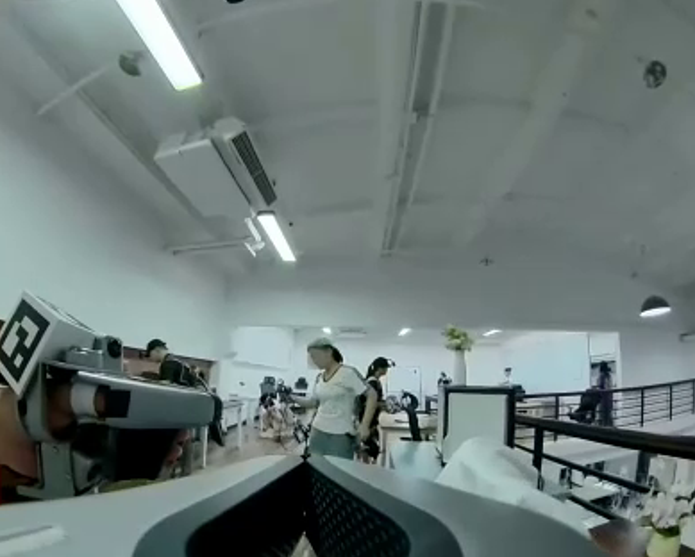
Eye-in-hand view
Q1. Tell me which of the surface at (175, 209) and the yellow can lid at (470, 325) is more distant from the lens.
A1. I can't answer that: there isn't a yellow can lid in the photo.

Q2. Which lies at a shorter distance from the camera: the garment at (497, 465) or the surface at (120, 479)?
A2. The surface at (120, 479).

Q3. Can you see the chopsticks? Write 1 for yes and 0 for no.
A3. 0

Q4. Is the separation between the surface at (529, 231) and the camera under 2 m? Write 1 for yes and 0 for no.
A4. 0

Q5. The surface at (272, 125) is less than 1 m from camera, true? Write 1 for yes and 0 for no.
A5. 0

